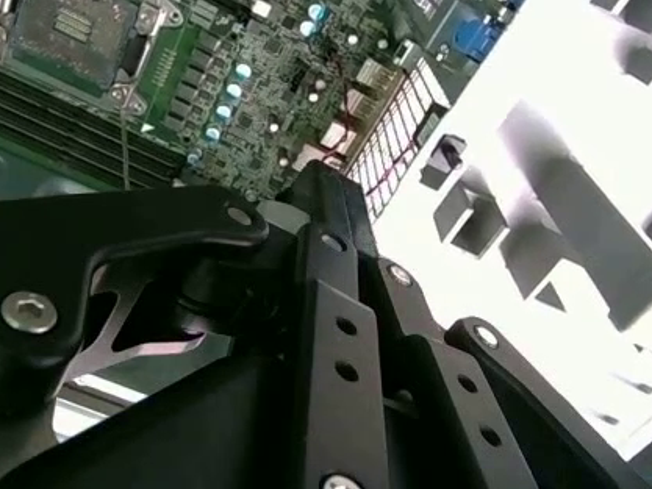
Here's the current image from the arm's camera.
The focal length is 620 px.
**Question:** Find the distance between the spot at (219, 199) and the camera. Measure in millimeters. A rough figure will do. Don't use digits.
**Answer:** One hundred seventeen millimetres

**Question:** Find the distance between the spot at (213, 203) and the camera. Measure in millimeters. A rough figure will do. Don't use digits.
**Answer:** One hundred fifteen millimetres

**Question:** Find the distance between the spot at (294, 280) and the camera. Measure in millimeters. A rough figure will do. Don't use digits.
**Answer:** One hundred eight millimetres

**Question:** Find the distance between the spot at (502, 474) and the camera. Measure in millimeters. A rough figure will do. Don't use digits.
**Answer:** Eighty-two millimetres

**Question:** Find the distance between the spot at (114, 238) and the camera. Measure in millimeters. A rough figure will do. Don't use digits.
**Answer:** Ninety-three millimetres

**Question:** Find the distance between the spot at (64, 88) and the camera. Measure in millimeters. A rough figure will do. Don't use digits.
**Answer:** Three hundred thirty-six millimetres

